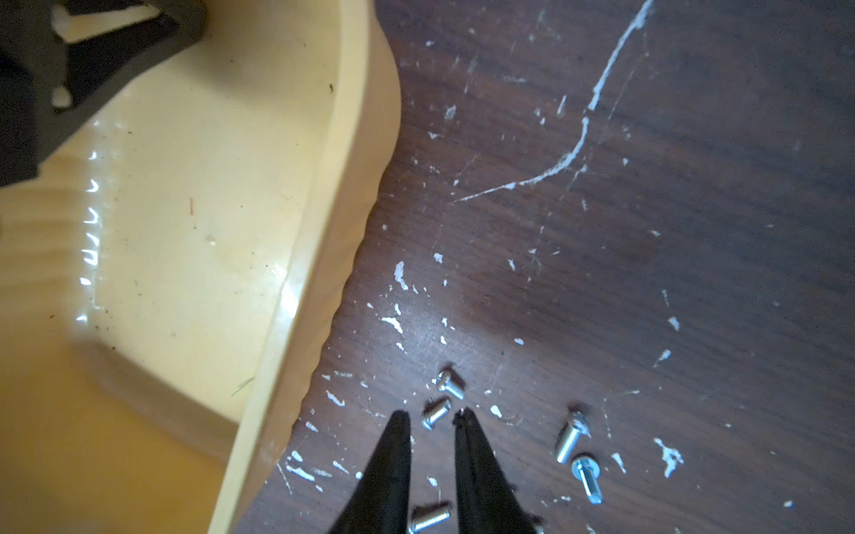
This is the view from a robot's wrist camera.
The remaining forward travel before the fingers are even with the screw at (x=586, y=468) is 0.020 m.
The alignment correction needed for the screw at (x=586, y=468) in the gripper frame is 0.071 m right and 0.049 m down.
